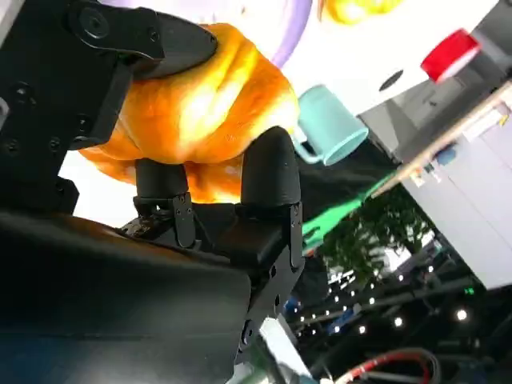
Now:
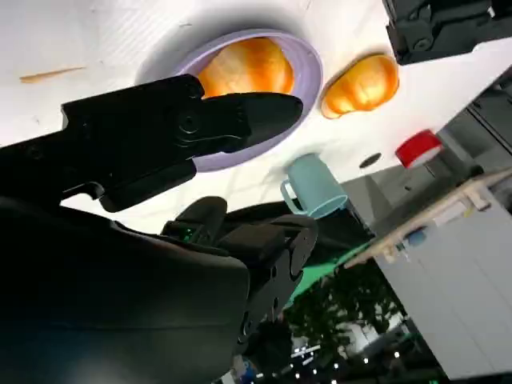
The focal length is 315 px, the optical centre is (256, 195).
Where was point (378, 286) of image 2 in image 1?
[407, 208]
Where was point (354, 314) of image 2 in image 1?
[386, 238]
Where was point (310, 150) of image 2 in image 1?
[317, 80]
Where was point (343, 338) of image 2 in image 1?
[377, 262]
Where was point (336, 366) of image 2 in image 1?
[372, 286]
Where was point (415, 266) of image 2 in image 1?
[446, 186]
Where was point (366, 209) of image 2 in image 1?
[390, 136]
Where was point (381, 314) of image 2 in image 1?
[413, 234]
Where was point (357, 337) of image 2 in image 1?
[391, 259]
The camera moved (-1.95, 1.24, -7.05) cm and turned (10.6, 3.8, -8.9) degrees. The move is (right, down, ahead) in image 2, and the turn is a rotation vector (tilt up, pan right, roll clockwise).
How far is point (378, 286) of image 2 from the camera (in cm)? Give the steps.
Match in image 1: (407, 208)
Lens distortion: small
Corrected for the turn = (407, 208) rotated by (-10.6, -3.8, 8.9) degrees = (378, 288)
Disparity in y = 288 - 286 = 2 px, too small to triangulate
Estimated depth ≈ 393.9 cm
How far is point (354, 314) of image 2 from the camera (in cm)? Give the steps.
Match in image 1: (386, 238)
Lens distortion: small
Corrected for the turn = (386, 238) rotated by (-10.6, -3.8, 8.9) degrees = (355, 316)
Disparity in y = 316 - 314 = 2 px, too small to triangulate
Estimated depth ≈ 403.0 cm
